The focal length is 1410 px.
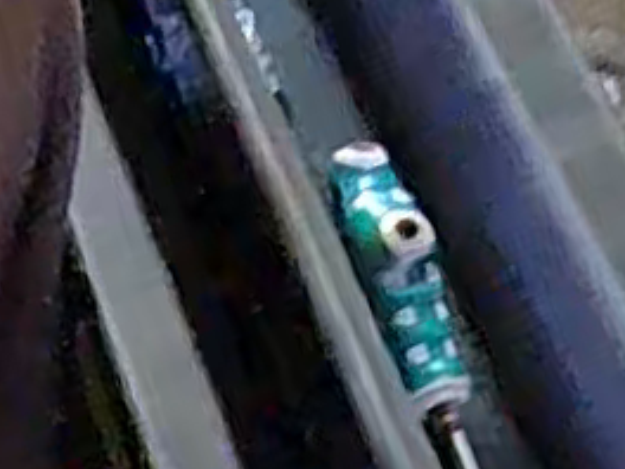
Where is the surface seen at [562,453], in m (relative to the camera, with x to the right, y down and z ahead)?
(0.083, 0.073, 0.462)

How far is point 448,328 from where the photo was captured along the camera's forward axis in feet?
1.555

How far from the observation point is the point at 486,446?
18.26 inches

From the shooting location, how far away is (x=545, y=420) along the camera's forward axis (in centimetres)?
46.7

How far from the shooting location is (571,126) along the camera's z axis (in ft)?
1.772

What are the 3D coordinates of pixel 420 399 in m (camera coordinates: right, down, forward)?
(0.036, 0.055, 0.464)

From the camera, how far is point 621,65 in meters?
0.860

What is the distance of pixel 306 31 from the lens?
56.4 cm

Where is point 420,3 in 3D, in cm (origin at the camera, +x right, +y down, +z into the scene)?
(4.0, -8.6, 53.1)

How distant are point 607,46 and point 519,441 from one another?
1.501 ft

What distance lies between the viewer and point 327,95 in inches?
21.17

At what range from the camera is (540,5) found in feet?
1.874

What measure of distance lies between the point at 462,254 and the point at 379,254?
29 millimetres

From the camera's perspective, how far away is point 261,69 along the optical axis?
22.21 inches
